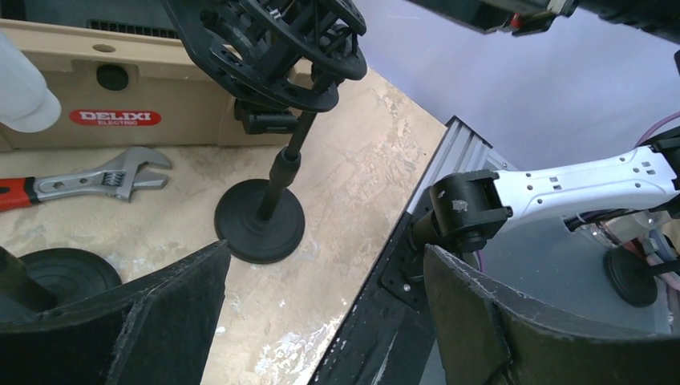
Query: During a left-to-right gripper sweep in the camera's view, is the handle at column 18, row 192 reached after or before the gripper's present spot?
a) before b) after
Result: a
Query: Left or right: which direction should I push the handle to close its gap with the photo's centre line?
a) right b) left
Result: a
